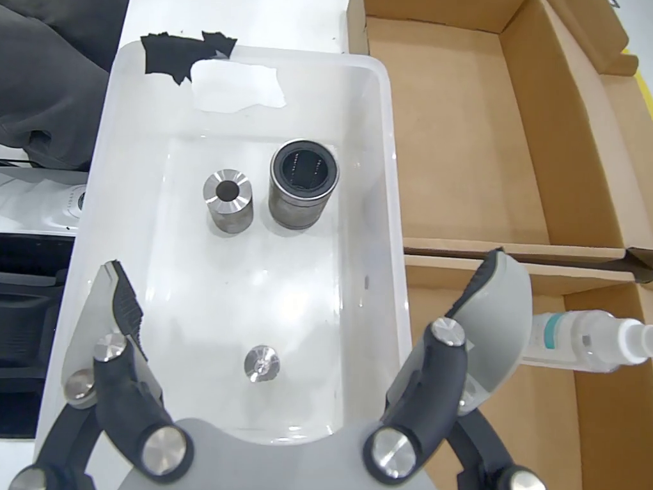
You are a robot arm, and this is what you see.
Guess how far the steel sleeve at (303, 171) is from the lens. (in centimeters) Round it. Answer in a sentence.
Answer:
From the lens, the steel sleeve at (303, 171) is about 25 cm away.
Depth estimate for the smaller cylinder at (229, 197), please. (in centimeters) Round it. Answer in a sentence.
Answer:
From the lens, the smaller cylinder at (229, 197) is about 25 cm away.
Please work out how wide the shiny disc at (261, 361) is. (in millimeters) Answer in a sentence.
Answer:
From the image, the width of the shiny disc at (261, 361) is estimated at 25 mm.
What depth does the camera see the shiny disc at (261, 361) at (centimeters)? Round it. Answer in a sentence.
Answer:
In this image, the depth of the shiny disc at (261, 361) is roughly 21 cm.
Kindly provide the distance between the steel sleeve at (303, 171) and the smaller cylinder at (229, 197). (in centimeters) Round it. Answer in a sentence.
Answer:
From the steel sleeve at (303, 171) to the smaller cylinder at (229, 197) it is 6 cm.
